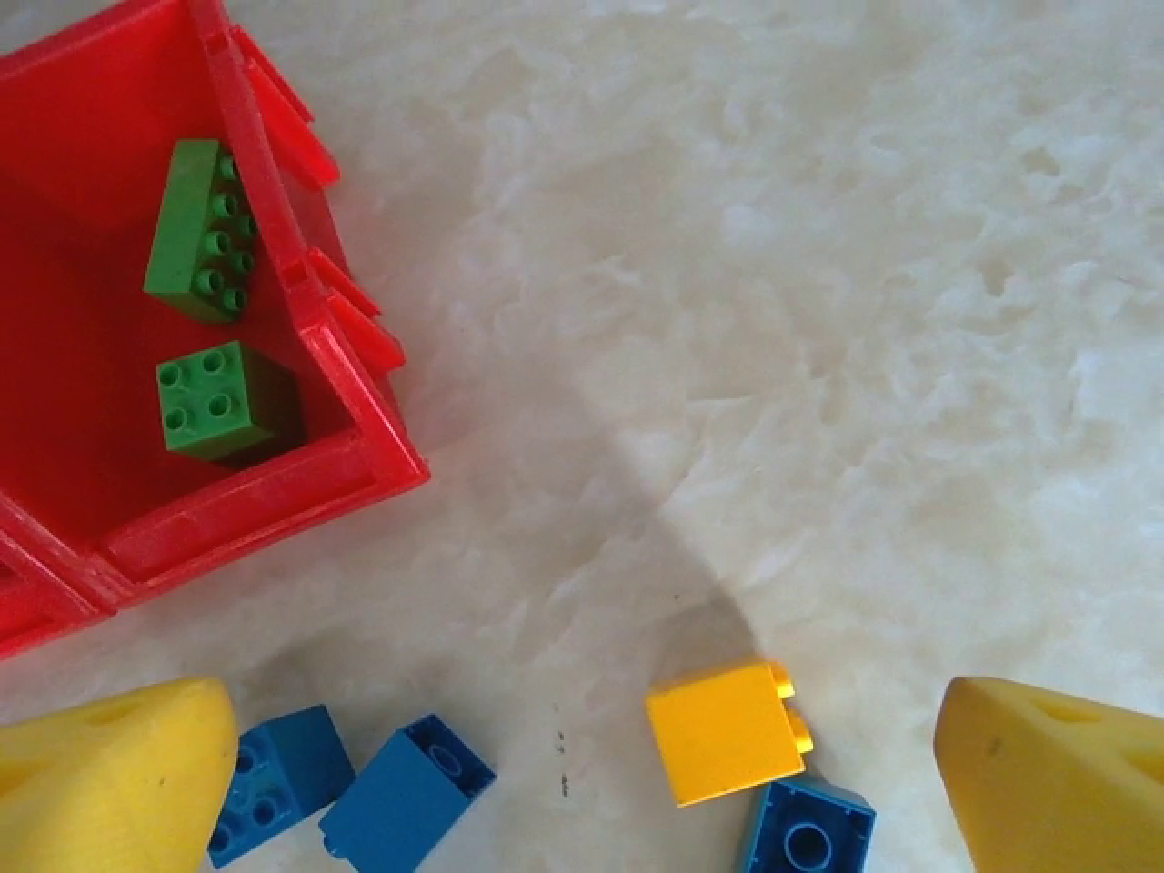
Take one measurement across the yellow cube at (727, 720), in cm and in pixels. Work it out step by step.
Real size ~ 3.3 cm
Opposite edges: (713, 673), (749, 788)
Size in pixels = sqrt((749 - 713)**2 + (788 - 673)**2) = 121 px
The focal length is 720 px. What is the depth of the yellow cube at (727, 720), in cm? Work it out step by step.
Distance = focal length * real size / size in pixels = 720 * 3.3 / 121 = 19.6 cm
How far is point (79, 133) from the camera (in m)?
0.261
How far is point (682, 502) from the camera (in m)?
0.254
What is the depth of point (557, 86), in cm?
29.6
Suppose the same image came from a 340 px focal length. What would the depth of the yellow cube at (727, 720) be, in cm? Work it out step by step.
Distance = focal length * real size / size in pixels = 340 * 3.3 / 121 = 9.3 cm
